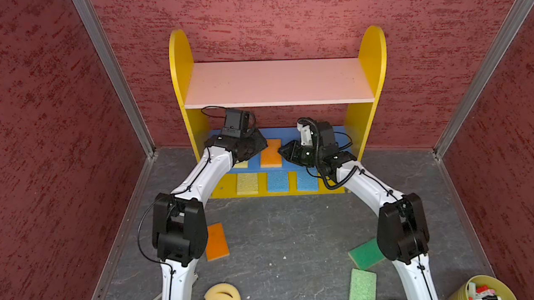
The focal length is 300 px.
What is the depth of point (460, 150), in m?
1.160
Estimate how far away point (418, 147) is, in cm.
127.3
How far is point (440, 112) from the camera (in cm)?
114.0
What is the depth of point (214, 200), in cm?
107.3
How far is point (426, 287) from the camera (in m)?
0.645
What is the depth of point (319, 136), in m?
0.808
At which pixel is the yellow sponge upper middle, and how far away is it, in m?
(246, 183), 1.102 m
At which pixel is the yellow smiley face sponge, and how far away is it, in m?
(224, 297), 0.827 m
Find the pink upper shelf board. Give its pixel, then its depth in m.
(295, 82), 0.832 m
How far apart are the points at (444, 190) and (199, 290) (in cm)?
92.6
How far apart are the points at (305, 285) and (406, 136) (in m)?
0.736
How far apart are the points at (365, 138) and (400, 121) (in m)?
0.359
